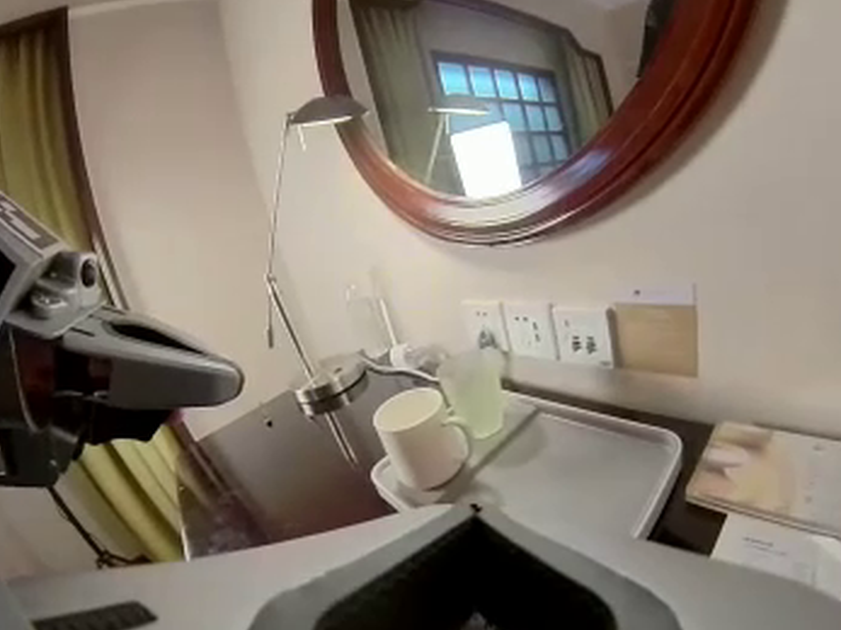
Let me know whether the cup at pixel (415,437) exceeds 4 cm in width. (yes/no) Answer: Yes
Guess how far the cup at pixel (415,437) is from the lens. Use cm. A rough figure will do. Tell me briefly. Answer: Approximately 37 cm.
